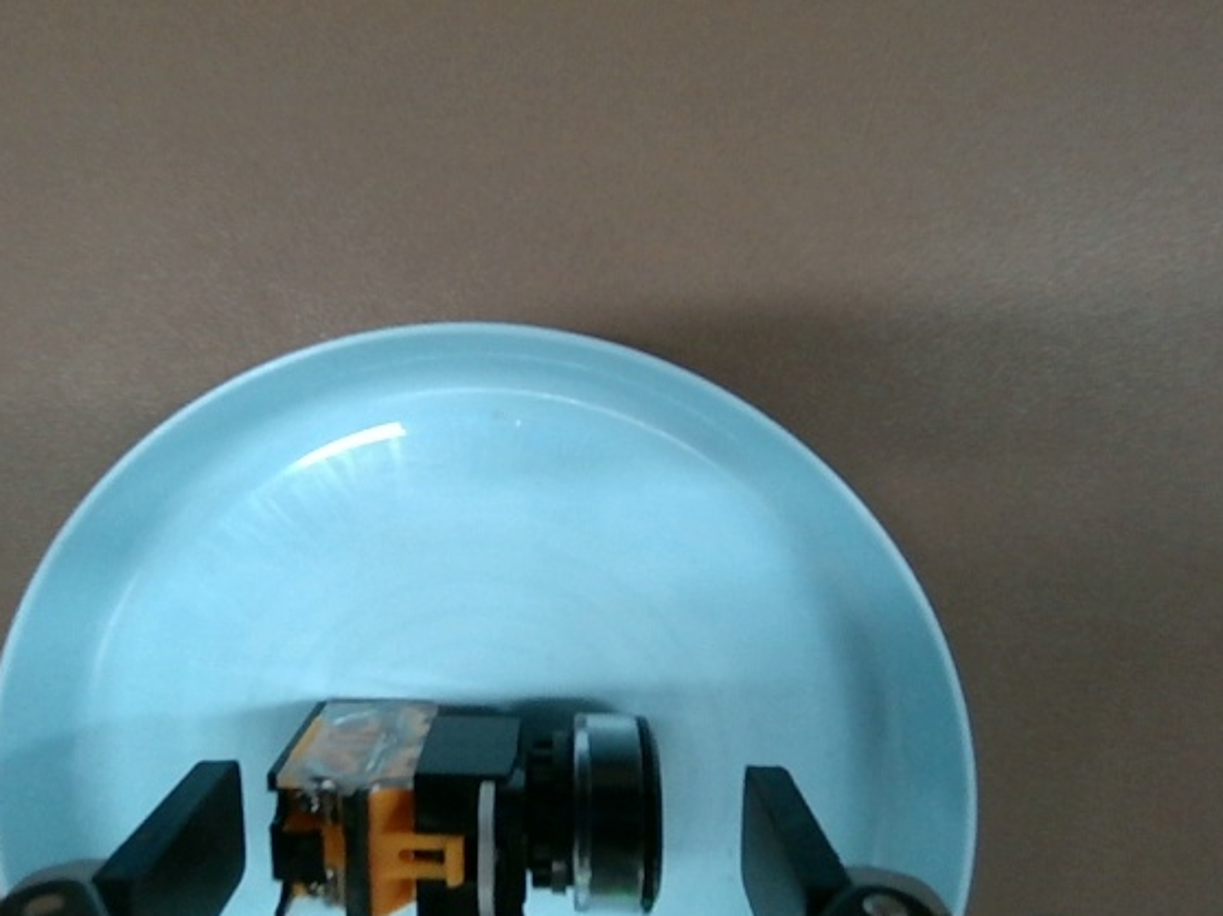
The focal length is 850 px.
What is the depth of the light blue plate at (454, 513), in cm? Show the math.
True span ≈ 17.4 cm
Edges: (1, 666), (952, 666)
Span in the image = 952 − 1 = 951 px
Distance from the camera = focal length × true span ÷ span in the image = 850 × 17.4 ÷ 951 = 15.6 cm
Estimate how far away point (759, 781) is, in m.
0.143
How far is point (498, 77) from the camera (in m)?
0.161
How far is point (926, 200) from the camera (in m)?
0.162
